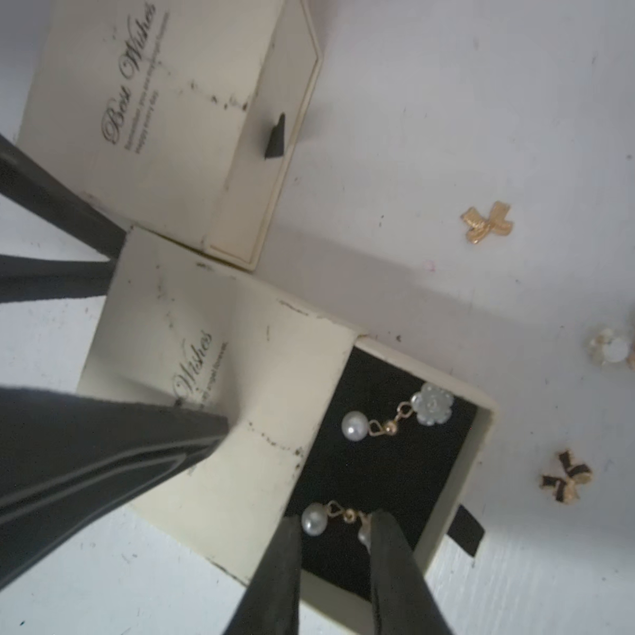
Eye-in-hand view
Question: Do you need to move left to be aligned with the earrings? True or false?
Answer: false

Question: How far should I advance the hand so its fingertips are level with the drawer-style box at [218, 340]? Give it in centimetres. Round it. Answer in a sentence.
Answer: The axial distance from the jaws to the drawer-style box at [218, 340] is 3 cm.

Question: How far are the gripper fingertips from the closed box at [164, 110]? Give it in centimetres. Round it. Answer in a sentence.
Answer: The gap between the jaw tips and the closed box at [164, 110] is about 12 cm.

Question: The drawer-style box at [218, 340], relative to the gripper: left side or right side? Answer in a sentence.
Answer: Measured against the claw, the drawer-style box at [218, 340] lies left.

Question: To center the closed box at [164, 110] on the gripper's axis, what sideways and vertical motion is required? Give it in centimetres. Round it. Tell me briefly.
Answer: Move 5 cm to the left and 9 cm up.

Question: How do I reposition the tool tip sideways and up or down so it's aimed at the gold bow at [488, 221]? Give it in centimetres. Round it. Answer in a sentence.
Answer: The planar move that aligns the end effector with the gold bow at [488, 221] is 6 cm to the right and 6 cm up.

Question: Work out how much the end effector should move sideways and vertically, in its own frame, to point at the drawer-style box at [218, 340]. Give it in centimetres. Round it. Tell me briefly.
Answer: Go 3 cm to the left and 4 cm up.

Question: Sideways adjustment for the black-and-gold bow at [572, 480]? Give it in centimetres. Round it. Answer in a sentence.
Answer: The side offset from the fingertips to the black-and-gold bow at [572, 480] works out to 9 cm to the right.

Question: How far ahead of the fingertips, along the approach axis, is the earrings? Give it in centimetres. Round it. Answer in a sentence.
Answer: In the pointing direction, the distance still to close between the jaws and the earrings is 4 cm.

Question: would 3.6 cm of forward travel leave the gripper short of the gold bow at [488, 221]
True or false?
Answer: true

